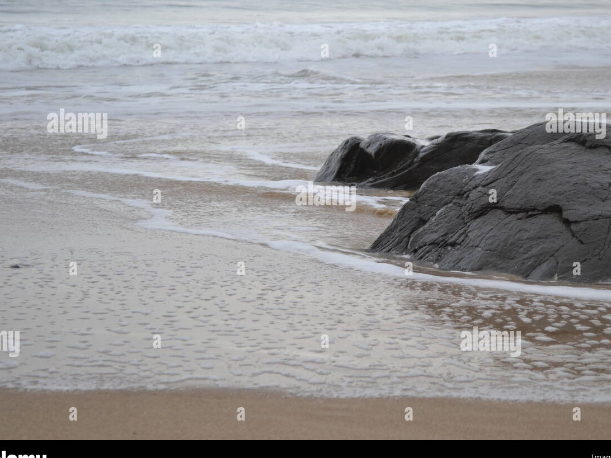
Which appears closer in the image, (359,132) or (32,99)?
(359,132)

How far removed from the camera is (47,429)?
2653mm

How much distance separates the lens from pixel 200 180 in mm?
7286

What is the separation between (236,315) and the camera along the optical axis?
3.70 meters

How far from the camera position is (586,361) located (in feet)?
10.5

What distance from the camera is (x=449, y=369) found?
3.13 m

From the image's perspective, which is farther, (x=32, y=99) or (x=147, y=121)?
(x=32, y=99)

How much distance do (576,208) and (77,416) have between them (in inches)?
112

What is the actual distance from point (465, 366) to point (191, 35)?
23012 mm

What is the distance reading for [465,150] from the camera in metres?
7.01

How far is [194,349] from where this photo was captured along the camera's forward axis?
3289 mm

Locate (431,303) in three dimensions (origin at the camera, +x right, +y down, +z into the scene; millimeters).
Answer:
(625, 373, 3908)

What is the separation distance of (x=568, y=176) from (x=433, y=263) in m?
0.91

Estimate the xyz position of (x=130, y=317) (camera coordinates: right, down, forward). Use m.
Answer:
(-0.80, 0.41, 3.64)

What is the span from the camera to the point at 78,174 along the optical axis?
7436 millimetres

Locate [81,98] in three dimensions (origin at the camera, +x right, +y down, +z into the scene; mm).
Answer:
(-3976, -2320, 14096)

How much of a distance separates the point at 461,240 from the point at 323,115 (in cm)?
759

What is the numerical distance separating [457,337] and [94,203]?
3671 mm

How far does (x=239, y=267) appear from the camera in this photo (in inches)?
177
